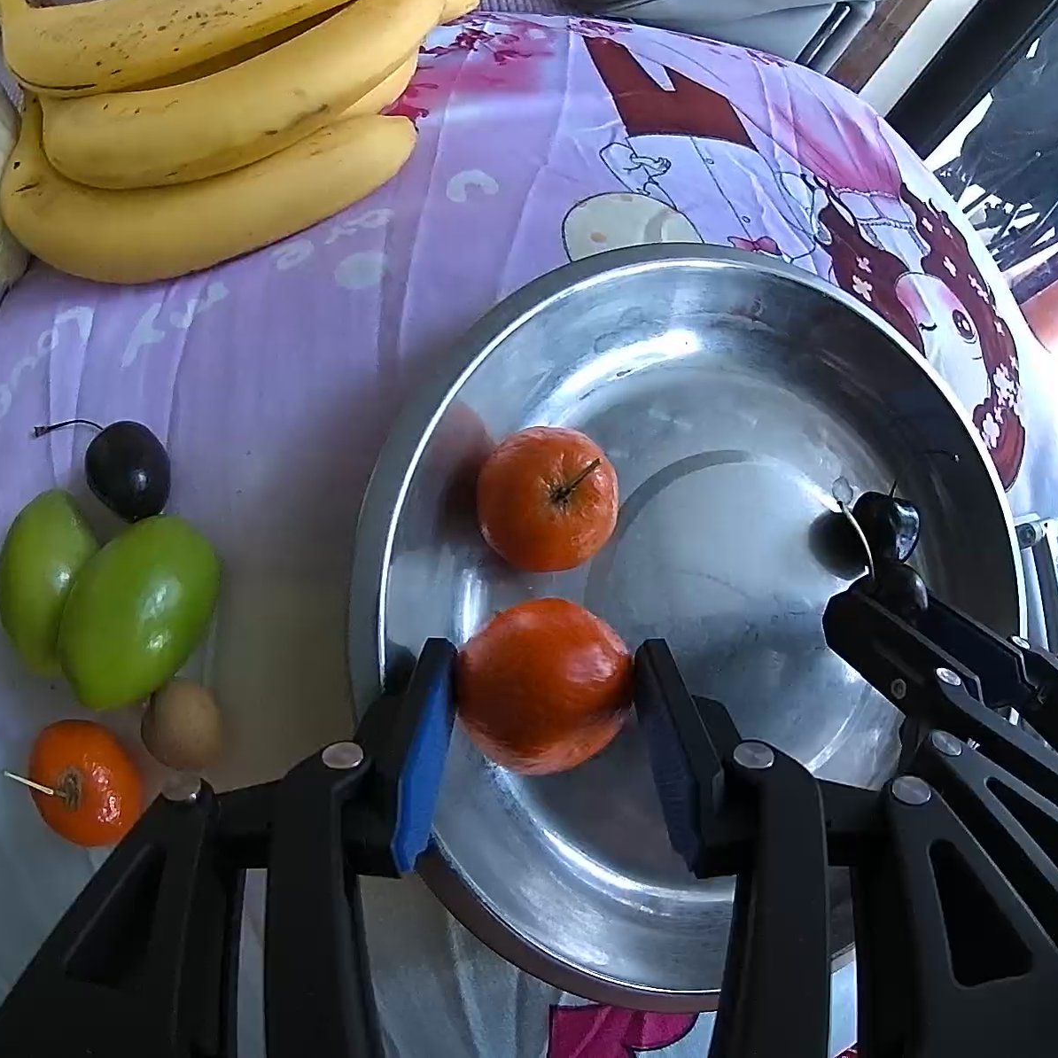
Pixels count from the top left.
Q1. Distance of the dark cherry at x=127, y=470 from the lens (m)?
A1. Maybe 0.114 m.

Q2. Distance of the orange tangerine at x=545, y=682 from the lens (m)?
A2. Maybe 0.103 m.

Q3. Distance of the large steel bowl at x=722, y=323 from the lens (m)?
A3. Maybe 0.170 m.

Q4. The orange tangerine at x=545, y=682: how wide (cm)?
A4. About 3.9 cm, judging by the image.

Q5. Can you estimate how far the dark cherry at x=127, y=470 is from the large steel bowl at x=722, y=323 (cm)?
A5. Close to 18.9 cm.

